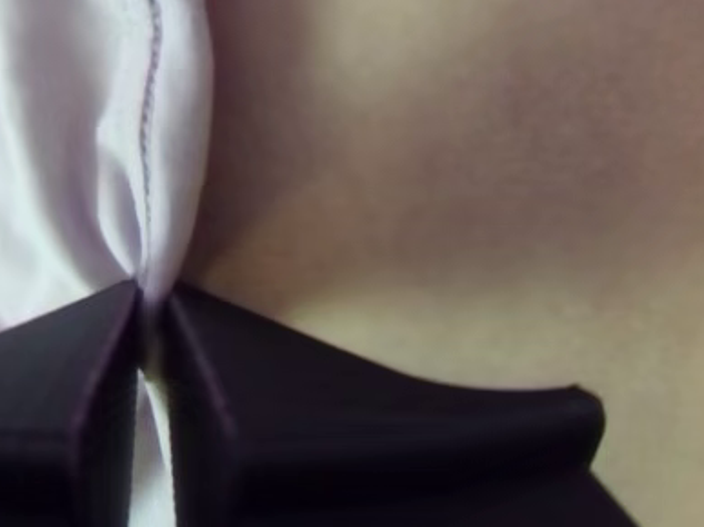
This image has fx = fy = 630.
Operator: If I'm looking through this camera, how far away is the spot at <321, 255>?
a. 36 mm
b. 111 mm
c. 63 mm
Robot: b
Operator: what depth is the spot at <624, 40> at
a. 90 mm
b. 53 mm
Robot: a
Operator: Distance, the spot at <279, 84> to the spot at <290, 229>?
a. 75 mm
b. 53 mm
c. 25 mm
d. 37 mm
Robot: c
